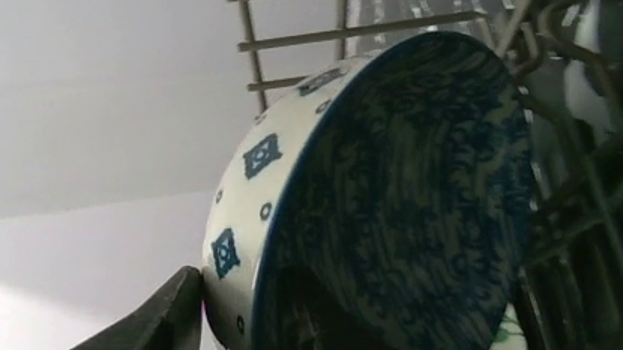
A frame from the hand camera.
How far would the fingers have to move in a straight line to touch the blue-dotted bowl at pixel column 382, row 178? The gap is 2.0 inches.
